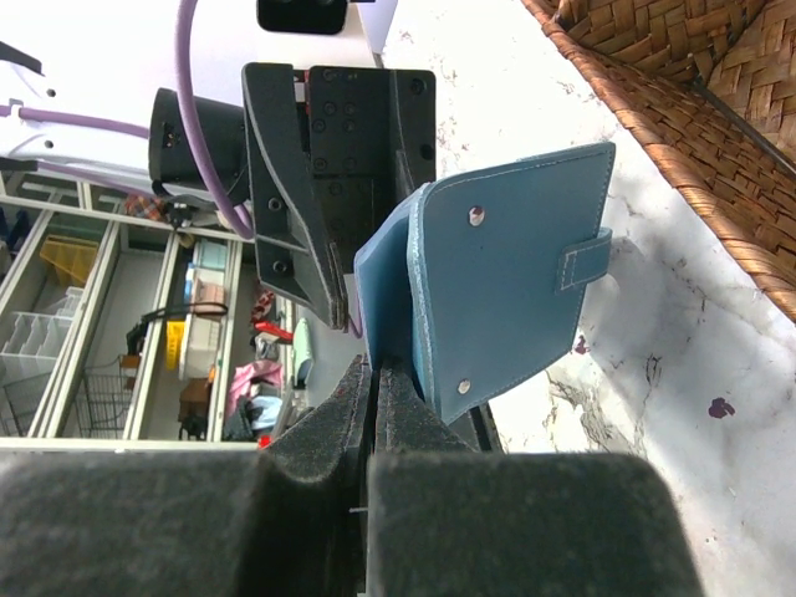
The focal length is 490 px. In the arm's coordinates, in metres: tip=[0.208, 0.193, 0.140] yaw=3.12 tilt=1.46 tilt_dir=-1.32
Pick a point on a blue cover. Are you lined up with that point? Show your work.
Blue cover: at (490, 304)
Spot straight below the gripper: (470, 375)
Gap right in the image ≈ 0.016 m
Gap up in the image ≈ 0.018 m
Image right, in the arm's axes = (cos(yaw), sin(yaw)) = (cos(3.12), sin(3.12)) = (-1.000, 0.022)
Image up, in the arm's axes = (-sin(yaw), cos(yaw)) = (-0.022, -1.000)
Move = gap right × image right + gap up × image up = 0.016 × (-1.000, 0.022) + 0.018 × (-0.022, -1.000) = (-0.016, -0.018) m
Target = tip + move = (0.208, 0.193) + (-0.016, -0.018) = (0.192, 0.175) m
Length of the move = √((-0.016)² + (-0.018)²) = 0.024 m
Lined up (within 0.02 m)? 0.024 ≥ 0.02, so no
